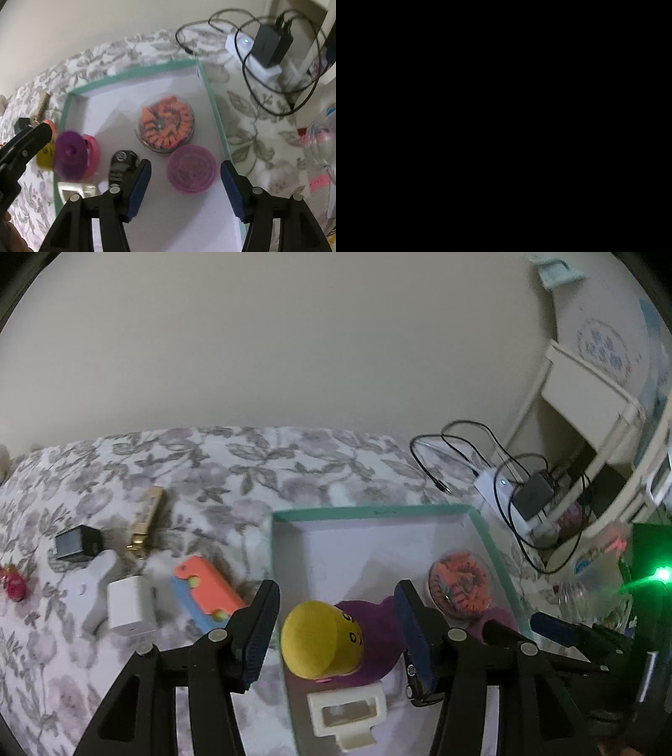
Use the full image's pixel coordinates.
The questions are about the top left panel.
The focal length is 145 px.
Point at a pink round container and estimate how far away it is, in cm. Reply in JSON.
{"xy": [191, 172], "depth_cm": 13.2}
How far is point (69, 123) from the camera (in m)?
0.181
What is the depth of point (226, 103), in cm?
19.5
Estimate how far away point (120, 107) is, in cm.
19.7
